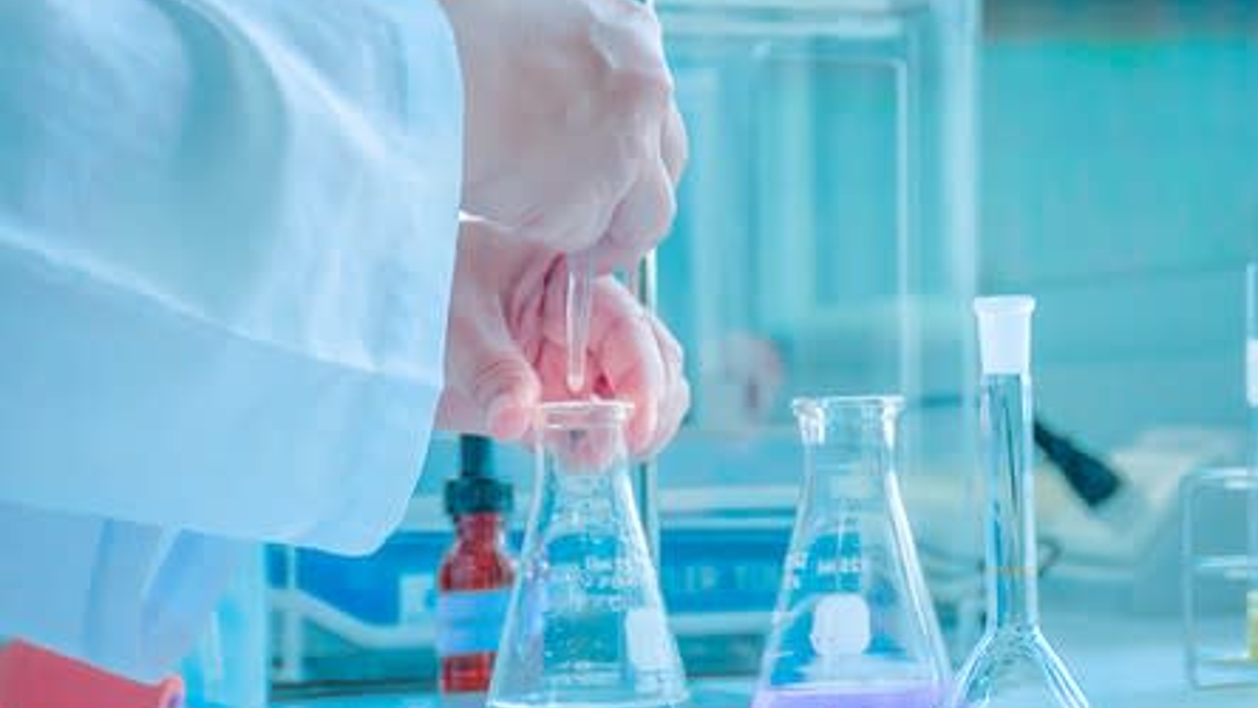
> Out of pixel (755, 145) and the small bottle at (474, 573), which is closer in?
the small bottle at (474, 573)
> What's the spatial distance between the flask with purple liquid at (851, 607) and the small bottle at (474, 573)? Answer in meters.
around 0.22 m
> how far away is pixel (755, 145) from pixel (256, 304)
Answer in meters.
around 0.76 m
> Does pixel (256, 304) lie farther from the camera than the flask with purple liquid at (851, 607)?
no
> Estimate the distance from the camera to pixel (364, 321). Answer in meters.
around 1.04 m
